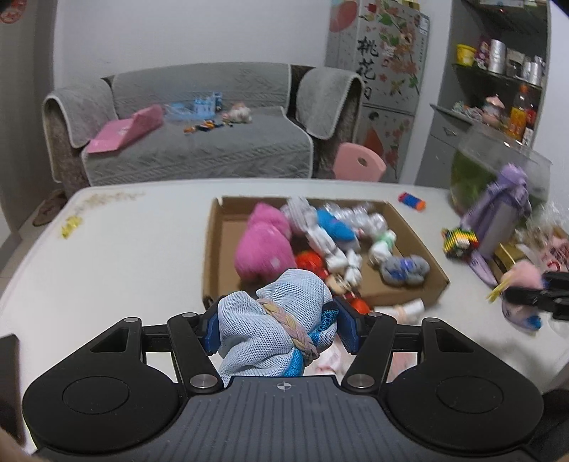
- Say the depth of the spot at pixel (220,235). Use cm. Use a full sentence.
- The spot at pixel (220,235) sits 42.3cm from the camera.
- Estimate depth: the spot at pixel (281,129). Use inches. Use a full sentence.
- From where the picture was taken, the spot at pixel (281,129) is about 50.2in away.
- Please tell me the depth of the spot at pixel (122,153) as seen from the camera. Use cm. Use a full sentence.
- In this image, the depth of the spot at pixel (122,153) is roughly 102.8cm.
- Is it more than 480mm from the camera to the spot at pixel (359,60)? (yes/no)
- Yes
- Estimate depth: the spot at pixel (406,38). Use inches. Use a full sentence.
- Seen from the camera, the spot at pixel (406,38) lies at a depth of 42.2in.
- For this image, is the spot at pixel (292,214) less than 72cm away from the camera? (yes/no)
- Yes
